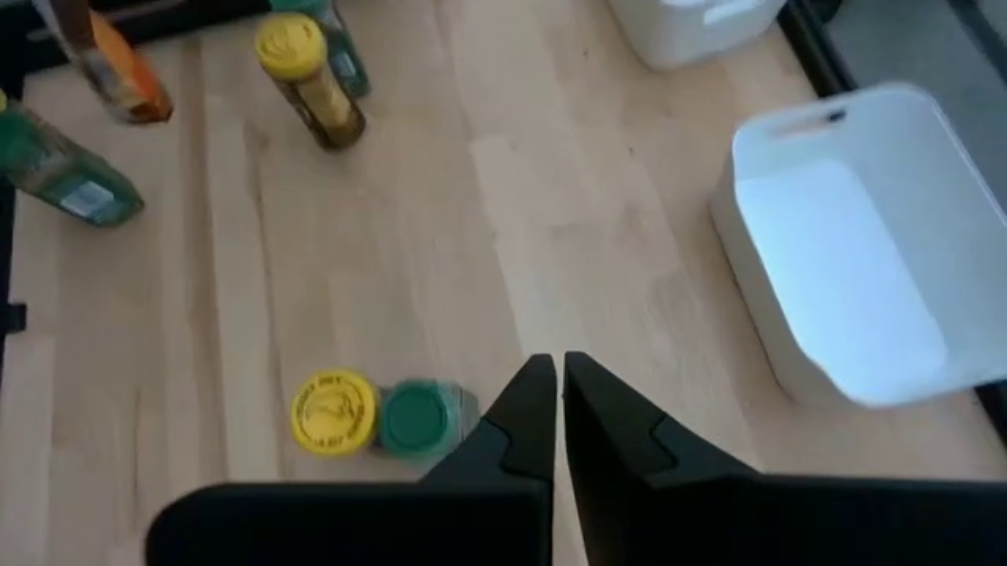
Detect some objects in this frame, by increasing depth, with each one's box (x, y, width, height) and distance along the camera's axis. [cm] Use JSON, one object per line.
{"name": "green lid spice jar", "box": [379, 379, 101, 80], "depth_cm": 27.4}
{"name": "yellow lid spice jar", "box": [291, 369, 90, 87], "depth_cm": 27.9}
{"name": "yellow lid spice jar", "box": [256, 13, 111, 136], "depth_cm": 35.8}
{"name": "green lid spice jar", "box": [0, 91, 143, 135], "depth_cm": 36.5}
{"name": "white plastic bin", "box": [711, 85, 296, 322], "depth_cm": 38.8}
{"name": "green lid spice jar", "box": [271, 0, 100, 97], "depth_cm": 42.8}

